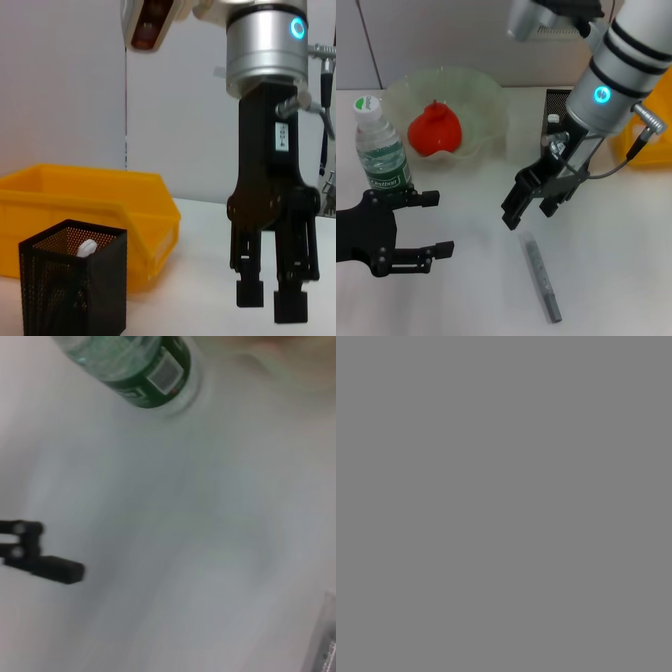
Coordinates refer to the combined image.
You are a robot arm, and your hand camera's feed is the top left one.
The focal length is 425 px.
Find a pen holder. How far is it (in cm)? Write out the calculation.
Location: (73, 283)
Endpoints: (20, 277), (127, 277)
Span in pixels = 127 − 20 = 107 px
Physical span ≈ 9.8 cm
Depth = focal length × physical span ÷ span in pixels = 425 × 9.8 ÷ 107 = 38.9 cm
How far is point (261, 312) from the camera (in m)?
0.488
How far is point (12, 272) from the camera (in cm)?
53.6
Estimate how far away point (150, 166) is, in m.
0.906
